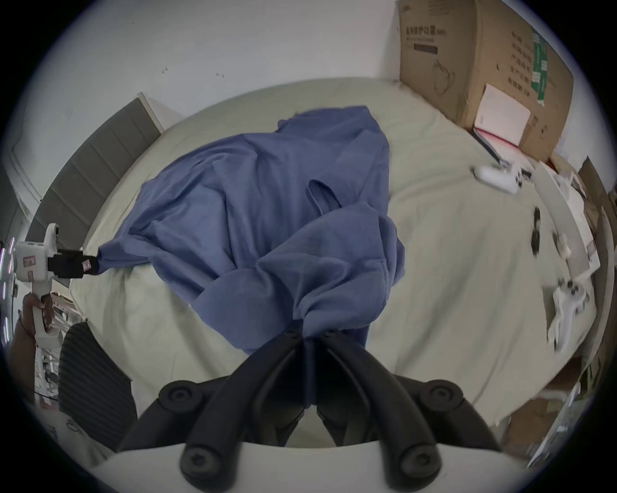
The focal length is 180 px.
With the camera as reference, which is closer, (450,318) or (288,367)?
(288,367)

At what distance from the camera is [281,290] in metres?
0.141

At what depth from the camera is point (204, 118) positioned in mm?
598

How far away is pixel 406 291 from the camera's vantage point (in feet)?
0.487

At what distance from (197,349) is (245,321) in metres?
0.093

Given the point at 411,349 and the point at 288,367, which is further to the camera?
the point at 411,349

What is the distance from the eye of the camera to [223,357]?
0.150m

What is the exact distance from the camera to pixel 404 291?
5.86 inches

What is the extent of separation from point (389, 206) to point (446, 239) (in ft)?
0.254

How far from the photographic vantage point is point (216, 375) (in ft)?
0.452

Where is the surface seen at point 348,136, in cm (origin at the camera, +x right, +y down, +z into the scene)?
(6.8, -18.9, 27.2)

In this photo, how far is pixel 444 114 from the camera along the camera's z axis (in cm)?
34.1

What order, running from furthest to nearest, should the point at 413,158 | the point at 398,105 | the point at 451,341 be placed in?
the point at 398,105 > the point at 413,158 > the point at 451,341

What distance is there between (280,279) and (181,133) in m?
0.865

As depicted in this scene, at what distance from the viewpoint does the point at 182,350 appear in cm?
15.4

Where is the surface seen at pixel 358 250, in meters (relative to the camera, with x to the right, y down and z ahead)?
(0.039, 0.003, 0.139)

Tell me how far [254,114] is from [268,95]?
25.1cm

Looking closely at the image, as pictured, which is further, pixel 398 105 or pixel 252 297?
pixel 398 105

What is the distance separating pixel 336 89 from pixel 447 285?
689 millimetres

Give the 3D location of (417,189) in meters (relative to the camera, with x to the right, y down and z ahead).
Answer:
(0.144, -0.076, 0.205)

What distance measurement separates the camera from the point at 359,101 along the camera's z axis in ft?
1.278

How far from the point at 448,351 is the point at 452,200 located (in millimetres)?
187

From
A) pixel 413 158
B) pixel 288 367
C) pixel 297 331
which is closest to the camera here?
pixel 288 367
